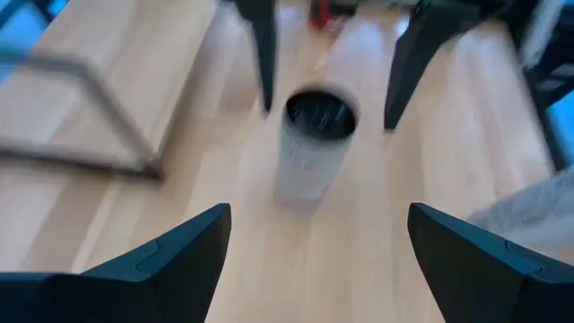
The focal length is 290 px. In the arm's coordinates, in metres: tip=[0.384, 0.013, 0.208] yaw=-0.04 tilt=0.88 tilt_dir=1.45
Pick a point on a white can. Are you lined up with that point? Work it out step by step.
White can: pixel (319, 120)
Where the gripper would land if lowered vertically: (279, 290)
Gap right in the image ≈ 0.020 m
Gap up in the image ≈ 0.103 m
Image right, in the arm's axes = (cos(yaw), sin(yaw)) = (cos(-0.04), sin(-0.04)) = (0.999, -0.040)
Image up, in the arm's axes = (-sin(yaw), cos(yaw)) = (0.040, 0.999)
Move = gap right · image right + gap up · image up = 0.020 · (0.999, -0.040) + 0.103 · (0.040, 0.999) = (0.024, 0.102) m
New position = tip + move = (0.384, 0.013) + (0.024, 0.102) = (0.408, 0.115) m
Distance to move = √(0.024² + 0.102²) = 0.105 m
Lined up (within 0.02 m)? 0.105 ≥ 0.02, so no
